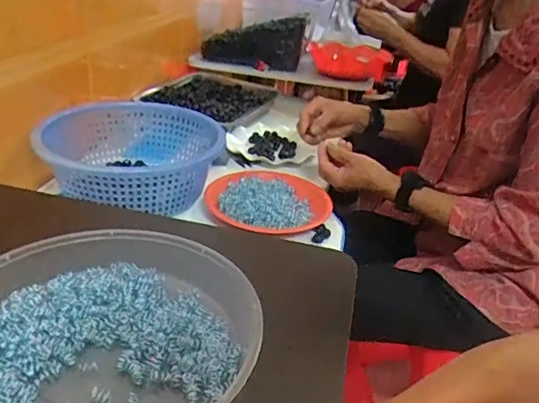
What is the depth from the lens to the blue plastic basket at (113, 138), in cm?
79.8
